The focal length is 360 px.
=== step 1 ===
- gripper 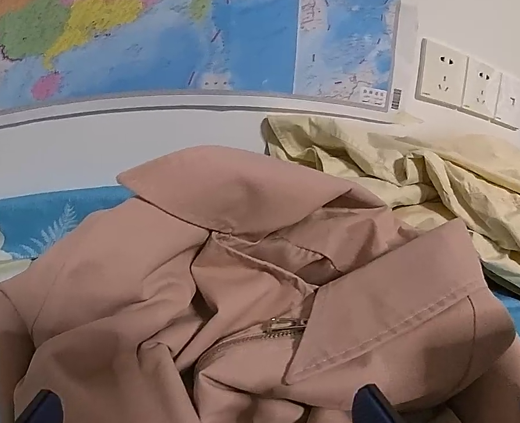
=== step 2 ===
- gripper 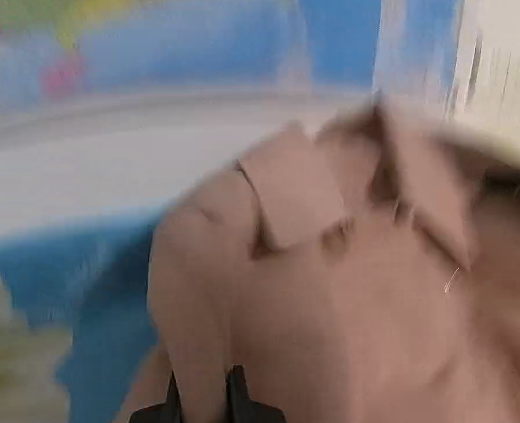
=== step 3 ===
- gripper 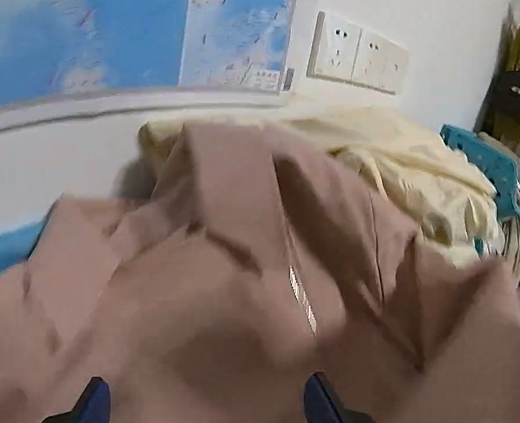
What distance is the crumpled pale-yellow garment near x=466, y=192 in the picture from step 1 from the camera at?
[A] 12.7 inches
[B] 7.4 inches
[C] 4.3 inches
A
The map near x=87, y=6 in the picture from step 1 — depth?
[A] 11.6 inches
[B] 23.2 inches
A
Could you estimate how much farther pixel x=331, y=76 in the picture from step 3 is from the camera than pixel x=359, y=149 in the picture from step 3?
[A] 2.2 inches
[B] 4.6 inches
B
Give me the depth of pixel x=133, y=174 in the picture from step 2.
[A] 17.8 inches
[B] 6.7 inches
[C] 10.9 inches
C
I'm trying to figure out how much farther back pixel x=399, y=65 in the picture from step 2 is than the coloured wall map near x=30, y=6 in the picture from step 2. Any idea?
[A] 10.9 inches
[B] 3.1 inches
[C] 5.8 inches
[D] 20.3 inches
C
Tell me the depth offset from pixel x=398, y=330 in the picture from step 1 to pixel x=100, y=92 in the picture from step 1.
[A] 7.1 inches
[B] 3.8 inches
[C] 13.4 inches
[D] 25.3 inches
A
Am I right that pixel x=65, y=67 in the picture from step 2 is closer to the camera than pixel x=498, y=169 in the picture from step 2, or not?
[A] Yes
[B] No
A
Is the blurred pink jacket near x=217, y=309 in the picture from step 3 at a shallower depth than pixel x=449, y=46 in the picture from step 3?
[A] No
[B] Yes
B
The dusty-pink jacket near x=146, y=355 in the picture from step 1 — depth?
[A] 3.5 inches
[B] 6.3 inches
B
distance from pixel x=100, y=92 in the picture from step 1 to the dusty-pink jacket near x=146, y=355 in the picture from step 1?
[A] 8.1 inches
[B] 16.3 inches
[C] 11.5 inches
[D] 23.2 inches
C
